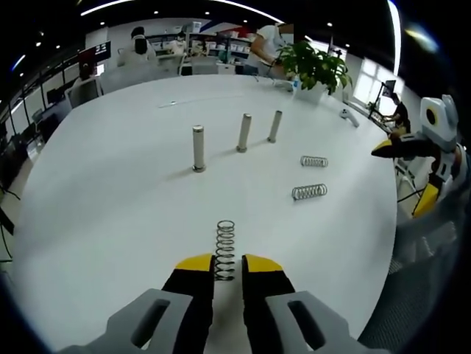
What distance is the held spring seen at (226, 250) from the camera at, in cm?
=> Around 12.9 centimetres.
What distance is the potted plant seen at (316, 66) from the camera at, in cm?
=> Around 48.0 centimetres.
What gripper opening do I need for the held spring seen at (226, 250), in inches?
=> Around 0.6 inches.
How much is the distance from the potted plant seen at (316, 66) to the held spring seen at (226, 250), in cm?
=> Around 79.3 centimetres.
